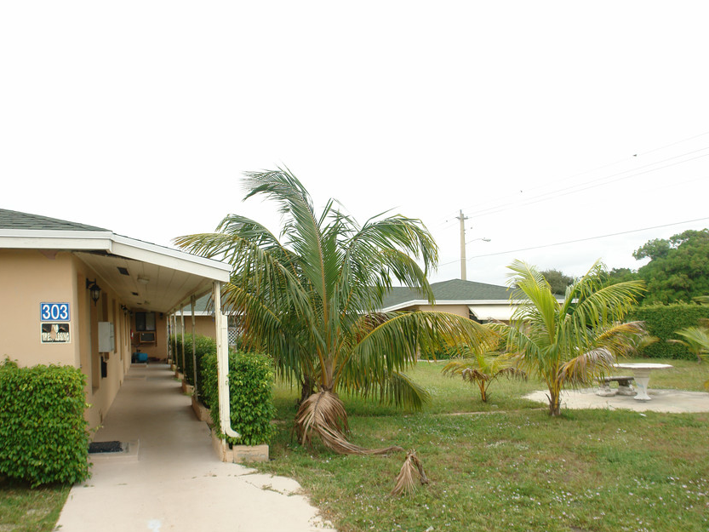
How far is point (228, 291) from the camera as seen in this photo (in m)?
8.34

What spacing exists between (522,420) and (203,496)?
21.1ft

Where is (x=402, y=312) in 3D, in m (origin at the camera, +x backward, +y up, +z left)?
(-9.42, -0.80, -0.79)

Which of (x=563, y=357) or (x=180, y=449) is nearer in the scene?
(x=180, y=449)

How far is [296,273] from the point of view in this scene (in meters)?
8.70

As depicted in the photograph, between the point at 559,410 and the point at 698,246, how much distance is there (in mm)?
28640

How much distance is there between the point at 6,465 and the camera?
17.4 ft

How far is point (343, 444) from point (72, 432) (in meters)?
3.35

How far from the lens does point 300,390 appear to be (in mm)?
10221

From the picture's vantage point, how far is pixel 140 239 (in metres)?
6.28

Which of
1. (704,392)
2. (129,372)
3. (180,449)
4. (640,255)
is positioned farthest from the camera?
(640,255)

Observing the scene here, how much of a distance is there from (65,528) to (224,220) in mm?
5320

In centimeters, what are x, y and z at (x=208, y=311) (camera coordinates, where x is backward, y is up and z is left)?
(-2023, -169, 547)

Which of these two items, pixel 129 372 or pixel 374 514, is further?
pixel 129 372

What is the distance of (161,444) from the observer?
7.95 metres

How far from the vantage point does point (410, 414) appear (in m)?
10.8

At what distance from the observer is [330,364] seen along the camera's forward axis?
8539 millimetres

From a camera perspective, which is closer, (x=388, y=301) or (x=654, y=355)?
(x=654, y=355)

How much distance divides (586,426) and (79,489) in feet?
25.3

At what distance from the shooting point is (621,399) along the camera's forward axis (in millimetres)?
13147

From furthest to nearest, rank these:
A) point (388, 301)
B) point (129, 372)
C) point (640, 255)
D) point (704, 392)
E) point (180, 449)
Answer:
point (640, 255), point (388, 301), point (129, 372), point (704, 392), point (180, 449)

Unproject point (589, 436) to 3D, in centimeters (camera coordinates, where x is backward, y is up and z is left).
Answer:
(-858, -257, -352)

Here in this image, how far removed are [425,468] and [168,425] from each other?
5.14 m
